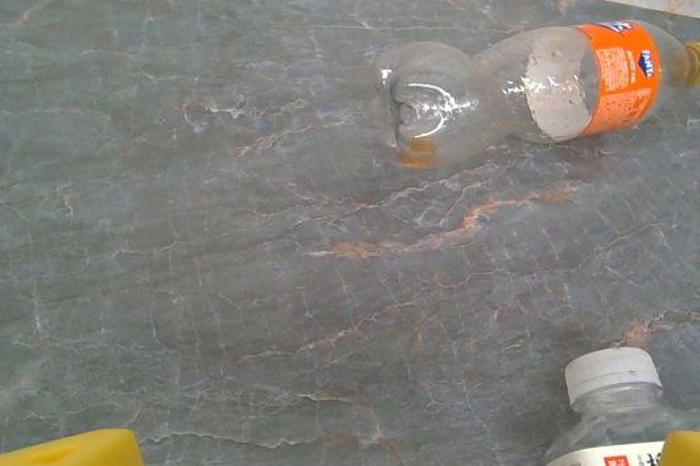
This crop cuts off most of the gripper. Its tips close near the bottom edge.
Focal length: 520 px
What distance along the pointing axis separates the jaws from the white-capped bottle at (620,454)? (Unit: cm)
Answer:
8.1 centimetres in the pointing direction.
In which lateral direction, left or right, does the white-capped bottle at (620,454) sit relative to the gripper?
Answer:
Right for the white-capped bottle at (620,454).
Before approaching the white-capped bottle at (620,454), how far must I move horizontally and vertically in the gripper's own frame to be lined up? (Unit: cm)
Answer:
It's 8.6 centimetres to the right and 8.3 centimetres down in the gripper's frame.
